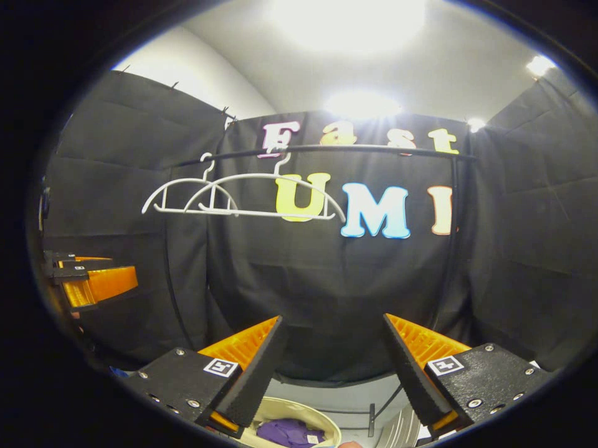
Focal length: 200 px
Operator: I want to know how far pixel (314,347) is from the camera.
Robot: ~84.7 cm
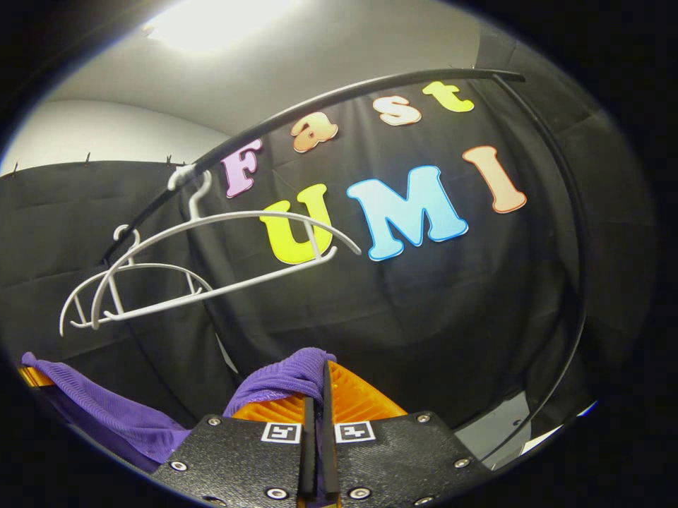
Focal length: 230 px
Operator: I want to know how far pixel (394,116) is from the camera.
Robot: ~76.2 cm
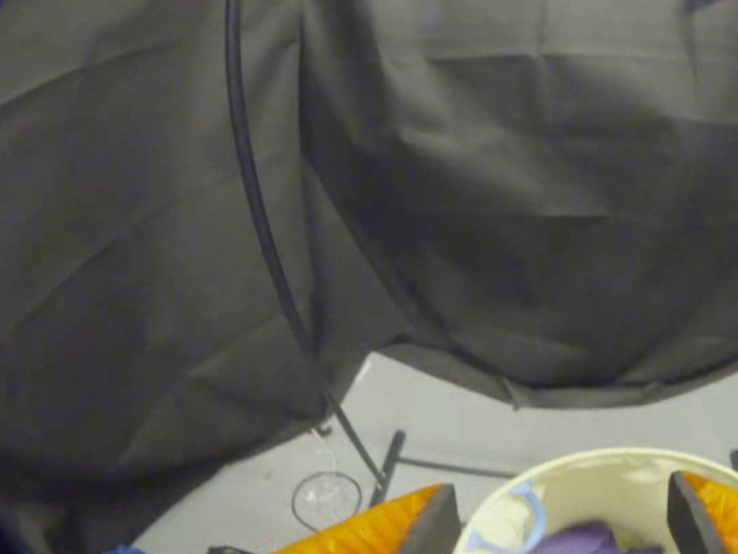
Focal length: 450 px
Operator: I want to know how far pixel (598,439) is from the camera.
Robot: ~100.5 cm
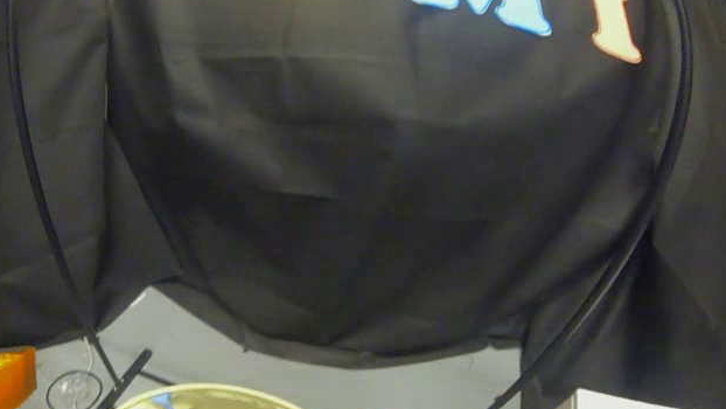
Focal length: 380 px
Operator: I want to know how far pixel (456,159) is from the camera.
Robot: ~81.1 cm
